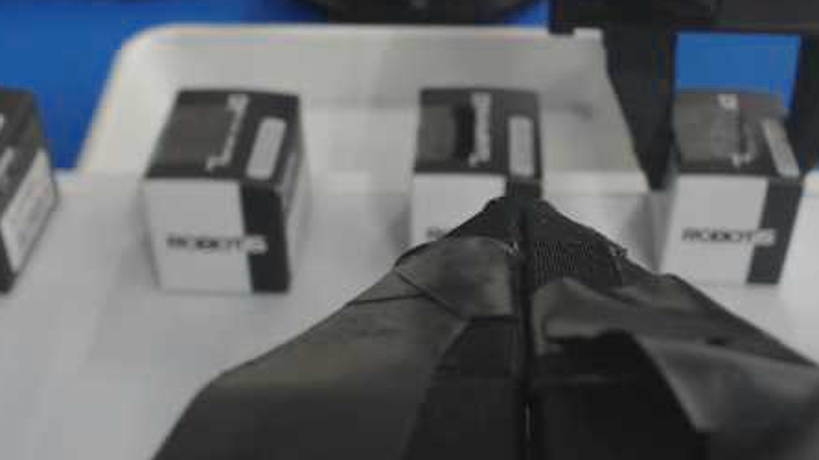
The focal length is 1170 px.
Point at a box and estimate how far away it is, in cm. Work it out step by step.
Location: (225, 186)
Opposite edges: (224, 91), (224, 291)
Size in the image = 291 − 91 = 200 px
Physical size ≈ 7.6 cm
Distance = focal length × physical size ÷ size in the image = 1170 × 7.6 ÷ 200 = 44.5 cm
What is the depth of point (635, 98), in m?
0.444
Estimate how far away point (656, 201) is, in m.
0.485
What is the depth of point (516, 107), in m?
0.455
